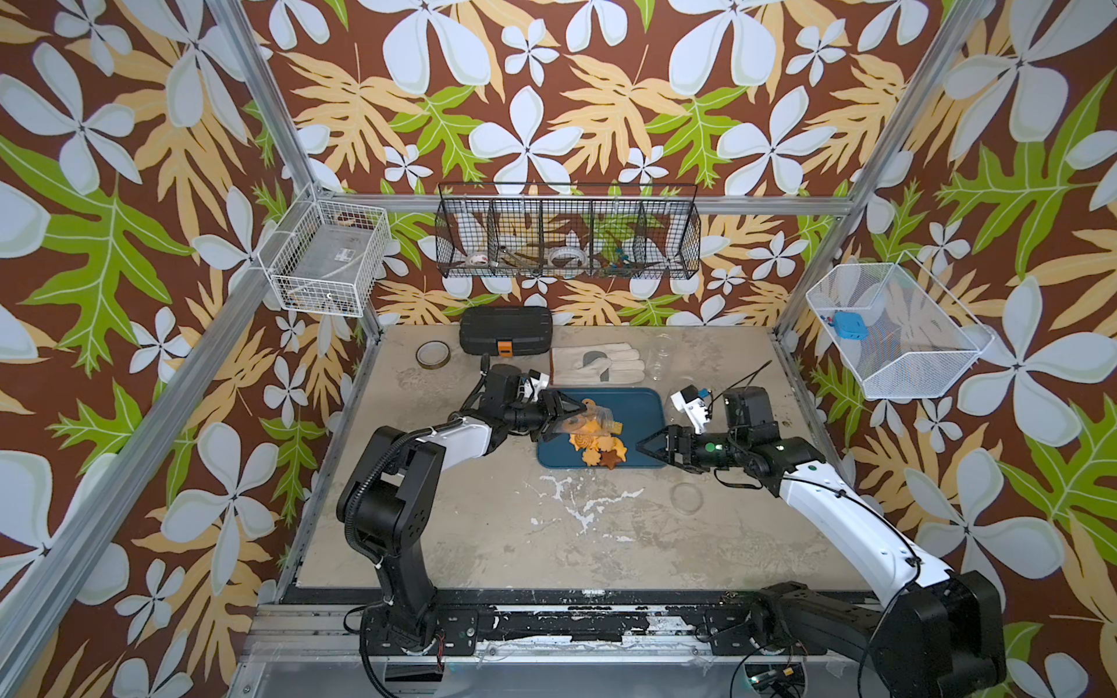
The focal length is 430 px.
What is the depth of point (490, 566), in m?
0.835
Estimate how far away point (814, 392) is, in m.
1.138
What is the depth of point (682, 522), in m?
0.887
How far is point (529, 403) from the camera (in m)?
0.839
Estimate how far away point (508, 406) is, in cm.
81.4
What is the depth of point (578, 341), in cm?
121.7
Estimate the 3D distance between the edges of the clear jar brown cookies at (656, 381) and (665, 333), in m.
0.141
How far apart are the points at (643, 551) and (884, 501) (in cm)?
51.9
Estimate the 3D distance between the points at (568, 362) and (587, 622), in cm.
61.1
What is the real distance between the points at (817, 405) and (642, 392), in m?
0.471
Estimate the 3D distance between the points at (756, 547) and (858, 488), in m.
0.316
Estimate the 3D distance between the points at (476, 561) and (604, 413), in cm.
39.1
